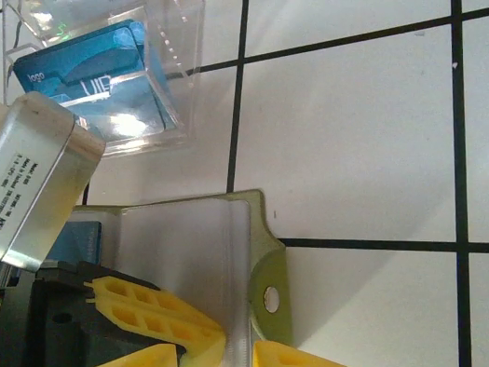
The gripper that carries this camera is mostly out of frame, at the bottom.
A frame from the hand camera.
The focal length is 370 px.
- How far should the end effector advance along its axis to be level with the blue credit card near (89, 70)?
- ~14.5 centimeters
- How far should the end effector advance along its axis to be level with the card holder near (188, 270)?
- ~8.4 centimeters
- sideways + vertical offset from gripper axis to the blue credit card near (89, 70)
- 6.5 centimeters to the left, 6.0 centimeters up
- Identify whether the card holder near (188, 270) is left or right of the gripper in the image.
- left
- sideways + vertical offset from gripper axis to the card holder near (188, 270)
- 1.1 centimeters to the left, 2.7 centimeters down
